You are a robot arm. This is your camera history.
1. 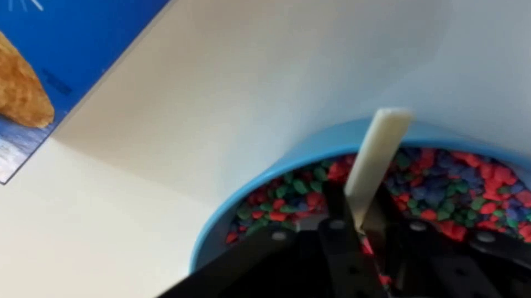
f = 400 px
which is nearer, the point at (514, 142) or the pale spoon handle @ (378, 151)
The pale spoon handle @ (378, 151).
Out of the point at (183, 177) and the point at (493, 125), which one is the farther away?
The point at (183, 177).
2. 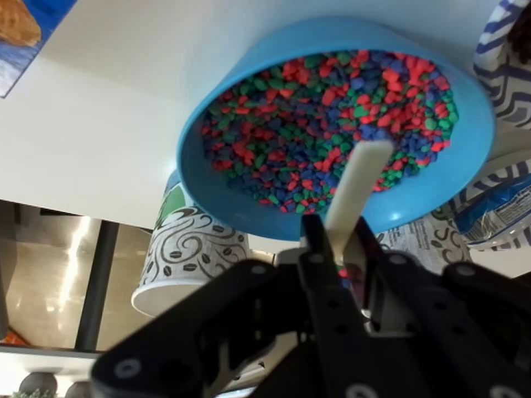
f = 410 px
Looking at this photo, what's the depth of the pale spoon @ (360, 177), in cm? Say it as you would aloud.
Fourteen centimetres.
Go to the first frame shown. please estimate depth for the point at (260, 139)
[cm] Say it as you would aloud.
Twenty-one centimetres.
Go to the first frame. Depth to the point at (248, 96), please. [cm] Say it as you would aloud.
Twenty centimetres.
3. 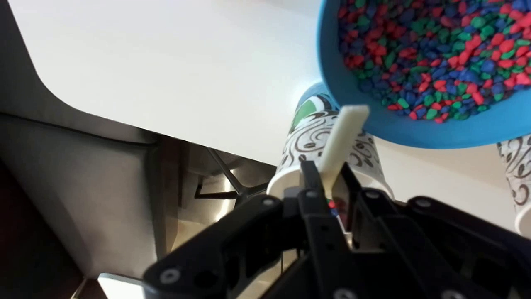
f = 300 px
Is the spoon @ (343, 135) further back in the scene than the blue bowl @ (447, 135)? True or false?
False.
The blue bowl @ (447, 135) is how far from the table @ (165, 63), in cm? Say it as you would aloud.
Twenty-five centimetres.
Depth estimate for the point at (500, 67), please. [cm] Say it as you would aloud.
Twenty centimetres.
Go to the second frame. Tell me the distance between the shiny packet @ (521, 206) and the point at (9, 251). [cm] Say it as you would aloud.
Two hundred eleven centimetres.
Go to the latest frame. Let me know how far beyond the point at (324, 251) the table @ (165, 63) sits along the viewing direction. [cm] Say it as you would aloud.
Twenty centimetres.
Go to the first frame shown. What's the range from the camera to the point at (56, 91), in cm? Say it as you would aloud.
Sixteen centimetres.
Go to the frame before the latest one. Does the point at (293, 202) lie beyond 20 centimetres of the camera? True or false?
True.
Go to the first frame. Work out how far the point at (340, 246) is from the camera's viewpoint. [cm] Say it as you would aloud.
Eleven centimetres.
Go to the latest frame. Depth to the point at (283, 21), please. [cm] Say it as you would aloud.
Twenty-four centimetres.
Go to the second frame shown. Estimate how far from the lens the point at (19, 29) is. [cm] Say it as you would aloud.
Eighteen centimetres.
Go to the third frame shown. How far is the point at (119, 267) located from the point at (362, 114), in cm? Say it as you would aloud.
One hundred seventy-five centimetres.
